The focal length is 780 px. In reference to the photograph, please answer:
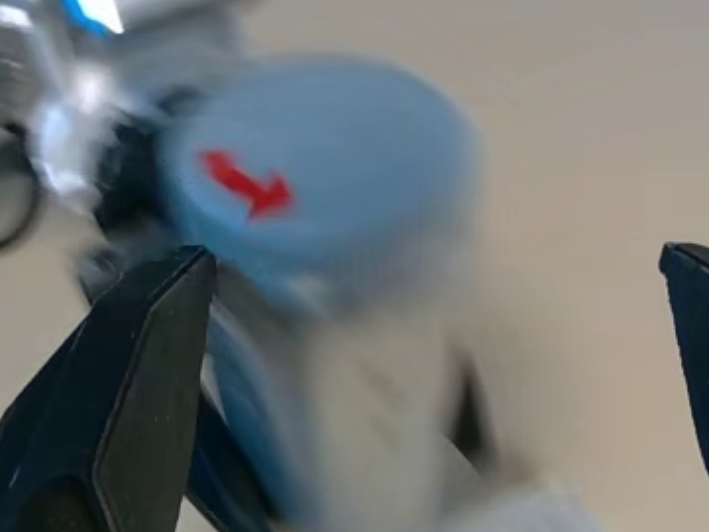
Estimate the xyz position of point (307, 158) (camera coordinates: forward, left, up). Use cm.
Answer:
(13.6, 0.9, 1.9)

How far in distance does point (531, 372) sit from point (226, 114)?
22.2 cm

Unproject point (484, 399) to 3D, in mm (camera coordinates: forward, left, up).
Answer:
(321, -52, -54)

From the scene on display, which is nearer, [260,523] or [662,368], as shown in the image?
[260,523]

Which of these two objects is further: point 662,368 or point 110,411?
point 662,368

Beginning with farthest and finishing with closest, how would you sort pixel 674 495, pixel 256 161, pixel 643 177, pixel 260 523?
pixel 643 177 → pixel 674 495 → pixel 260 523 → pixel 256 161

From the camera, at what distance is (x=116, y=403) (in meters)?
0.087

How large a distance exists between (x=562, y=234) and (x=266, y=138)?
0.892ft

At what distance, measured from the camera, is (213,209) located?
0.131 meters

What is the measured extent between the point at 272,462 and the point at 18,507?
0.104 meters

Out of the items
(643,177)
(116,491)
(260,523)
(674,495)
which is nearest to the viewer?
(116,491)

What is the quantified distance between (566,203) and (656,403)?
4.79 inches

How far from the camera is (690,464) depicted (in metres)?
0.300

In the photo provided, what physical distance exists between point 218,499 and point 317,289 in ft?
0.248

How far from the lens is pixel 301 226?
0.127 m

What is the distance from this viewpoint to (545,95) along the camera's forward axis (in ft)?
1.527

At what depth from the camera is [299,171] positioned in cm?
13.4

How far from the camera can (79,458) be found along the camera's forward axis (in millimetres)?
79

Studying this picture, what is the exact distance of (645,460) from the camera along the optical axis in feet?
0.987

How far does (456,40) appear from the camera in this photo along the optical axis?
51.1 cm

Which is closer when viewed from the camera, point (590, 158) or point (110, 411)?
point (110, 411)

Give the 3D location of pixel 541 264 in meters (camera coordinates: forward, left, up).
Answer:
(0.372, -0.089, 0.001)

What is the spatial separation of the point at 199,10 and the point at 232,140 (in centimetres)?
3.3
